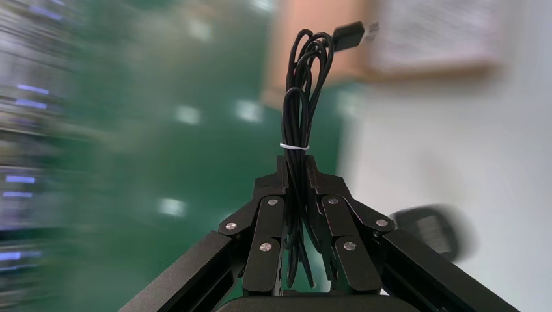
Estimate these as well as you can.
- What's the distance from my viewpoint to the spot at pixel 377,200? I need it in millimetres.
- Around 480 mm.
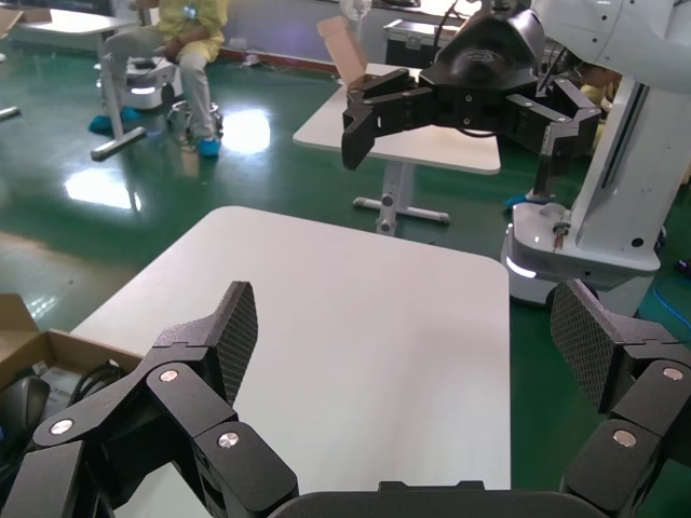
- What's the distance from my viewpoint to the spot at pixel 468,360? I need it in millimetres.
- Around 647 mm.
